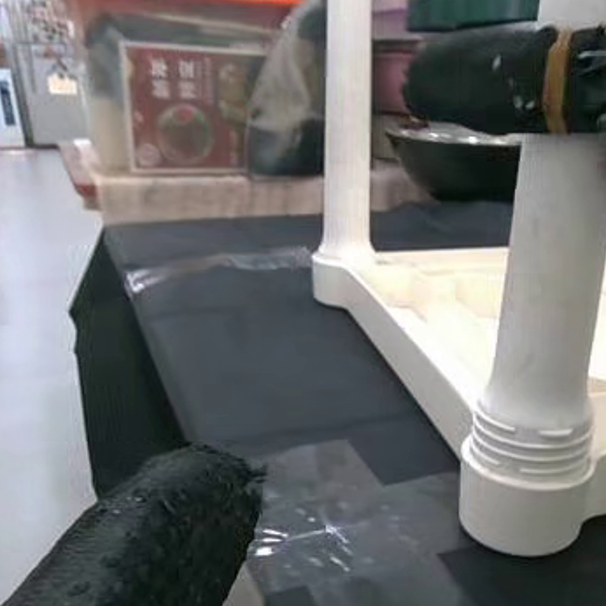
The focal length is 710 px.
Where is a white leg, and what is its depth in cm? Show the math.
Location: (526, 452)
Edges: (520, 554), (553, 137)
Apparent size = √((553 - 520)² + (554 - 137)²) = 418 px
Actual size ≈ 16.2 cm
Depth = focal length · actual size / apparent size = 710 · 16.2 / 418 = 27.5 cm
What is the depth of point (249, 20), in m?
1.149
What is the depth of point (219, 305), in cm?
57.5
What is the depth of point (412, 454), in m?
0.376
